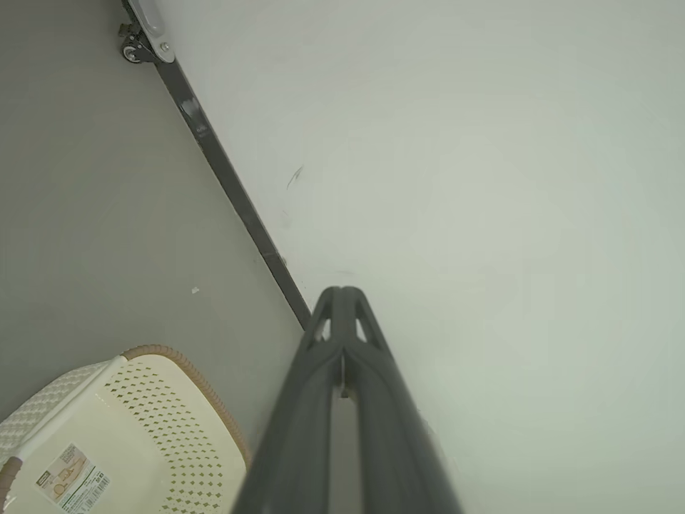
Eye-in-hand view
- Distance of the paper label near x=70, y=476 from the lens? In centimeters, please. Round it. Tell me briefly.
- It's about 40 centimeters away.
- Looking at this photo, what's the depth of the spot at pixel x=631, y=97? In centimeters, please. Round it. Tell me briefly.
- Depth: 53 centimeters.
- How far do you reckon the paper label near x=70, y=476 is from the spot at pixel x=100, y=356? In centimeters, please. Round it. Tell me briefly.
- They're about 14 centimeters apart.
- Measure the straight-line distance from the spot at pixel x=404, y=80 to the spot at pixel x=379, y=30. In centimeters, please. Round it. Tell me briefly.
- Around 9 centimeters, point to point.
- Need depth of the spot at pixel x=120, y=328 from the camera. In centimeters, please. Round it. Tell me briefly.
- About 50 centimeters.
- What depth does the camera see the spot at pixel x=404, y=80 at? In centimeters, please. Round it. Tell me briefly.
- It's roughly 59 centimeters from the lens.
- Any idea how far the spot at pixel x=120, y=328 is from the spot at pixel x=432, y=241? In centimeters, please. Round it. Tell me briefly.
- About 59 centimeters.
